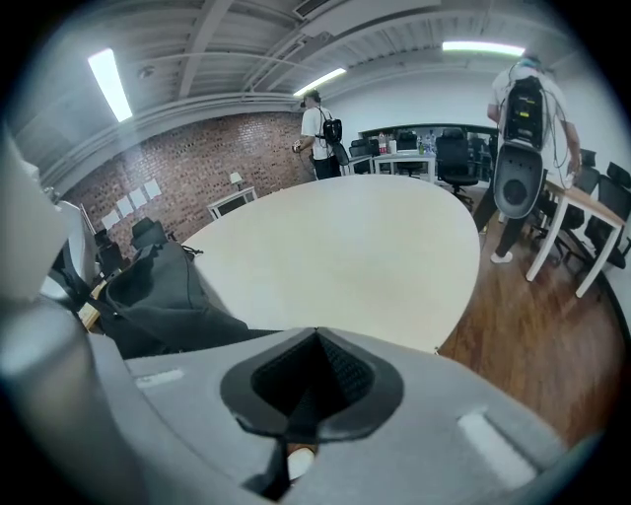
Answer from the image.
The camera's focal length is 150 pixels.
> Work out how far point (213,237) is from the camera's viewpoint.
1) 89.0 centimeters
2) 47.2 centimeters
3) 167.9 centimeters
2
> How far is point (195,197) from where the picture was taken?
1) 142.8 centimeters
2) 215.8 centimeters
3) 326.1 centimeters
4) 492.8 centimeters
2
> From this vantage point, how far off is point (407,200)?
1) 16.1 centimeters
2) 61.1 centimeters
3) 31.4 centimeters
3
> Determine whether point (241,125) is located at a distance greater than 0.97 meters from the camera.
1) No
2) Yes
2
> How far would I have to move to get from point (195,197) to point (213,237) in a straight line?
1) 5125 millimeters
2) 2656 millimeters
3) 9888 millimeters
2
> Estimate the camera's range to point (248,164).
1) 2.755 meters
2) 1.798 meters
1
